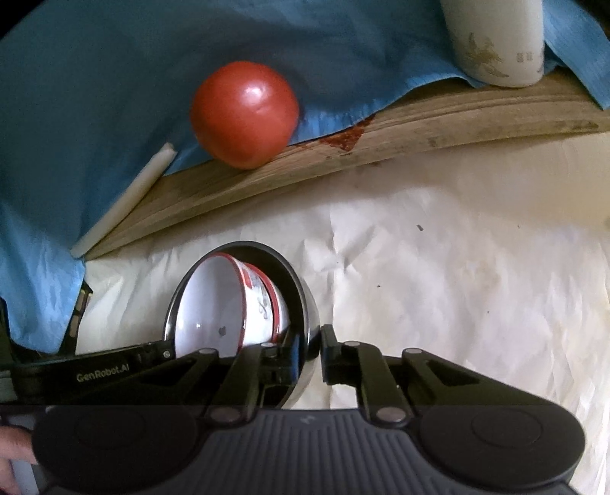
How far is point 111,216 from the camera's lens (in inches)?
10.20

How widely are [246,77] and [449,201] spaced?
0.154 meters

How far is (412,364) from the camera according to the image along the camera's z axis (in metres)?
0.080

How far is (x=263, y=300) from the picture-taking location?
132 millimetres

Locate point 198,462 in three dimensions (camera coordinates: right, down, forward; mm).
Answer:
(-20, 35, 38)

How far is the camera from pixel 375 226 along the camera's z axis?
19.9cm

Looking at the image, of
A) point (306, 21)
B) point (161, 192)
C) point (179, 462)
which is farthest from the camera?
point (161, 192)

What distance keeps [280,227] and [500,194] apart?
6.82 inches

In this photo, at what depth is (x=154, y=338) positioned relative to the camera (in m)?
0.270

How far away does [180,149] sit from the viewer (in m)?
0.235

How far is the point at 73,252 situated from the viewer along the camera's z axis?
0.298 meters

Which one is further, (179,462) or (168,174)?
(168,174)

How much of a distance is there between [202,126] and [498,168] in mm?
187

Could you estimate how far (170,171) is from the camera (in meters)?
0.243

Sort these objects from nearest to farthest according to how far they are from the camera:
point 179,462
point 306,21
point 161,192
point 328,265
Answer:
point 179,462 < point 306,21 < point 328,265 < point 161,192

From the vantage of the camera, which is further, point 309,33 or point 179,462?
point 309,33

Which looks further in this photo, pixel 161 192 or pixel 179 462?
pixel 161 192

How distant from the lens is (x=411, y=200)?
7.51 inches

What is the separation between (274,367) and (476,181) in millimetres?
169

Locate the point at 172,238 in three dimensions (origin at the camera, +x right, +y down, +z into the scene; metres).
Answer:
(-0.161, -0.031, 0.305)

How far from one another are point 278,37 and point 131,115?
15.6 centimetres

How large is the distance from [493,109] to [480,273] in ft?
0.333

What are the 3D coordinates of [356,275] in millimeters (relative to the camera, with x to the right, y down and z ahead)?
(33, 8, 193)
